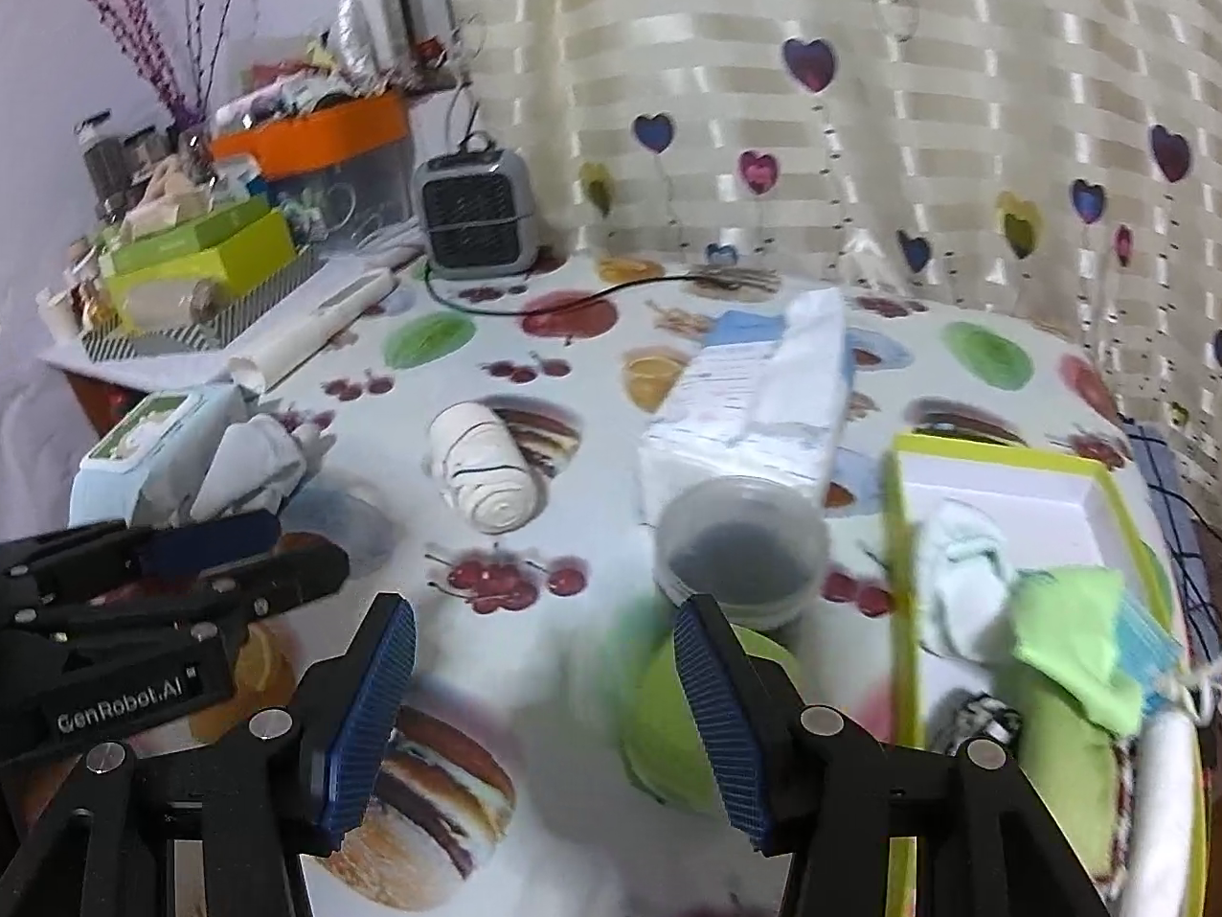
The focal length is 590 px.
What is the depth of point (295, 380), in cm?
48.7
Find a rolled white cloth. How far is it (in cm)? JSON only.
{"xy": [486, 473], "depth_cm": 28.7}
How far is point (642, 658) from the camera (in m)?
0.24
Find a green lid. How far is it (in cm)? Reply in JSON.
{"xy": [664, 737], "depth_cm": 16.0}
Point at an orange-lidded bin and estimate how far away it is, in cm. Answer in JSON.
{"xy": [324, 138], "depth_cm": 65.3}
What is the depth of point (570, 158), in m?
0.65
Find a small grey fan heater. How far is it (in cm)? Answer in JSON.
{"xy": [482, 215], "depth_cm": 54.9}
